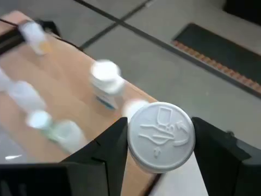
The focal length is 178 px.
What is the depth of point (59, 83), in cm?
34.8
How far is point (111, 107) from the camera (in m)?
0.31
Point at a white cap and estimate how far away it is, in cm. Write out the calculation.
Pixel: (161, 136)
Opposite edges: (158, 102), (164, 172)
Size in pixels = sqrt((164 - 158)^2 + (172 - 102)^2) = 70 px
True size ≈ 3.8 cm
Distance from the camera = focal length * true size / size in pixels = 178 * 3.8 / 70 = 9.7 cm
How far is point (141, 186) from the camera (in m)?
0.26
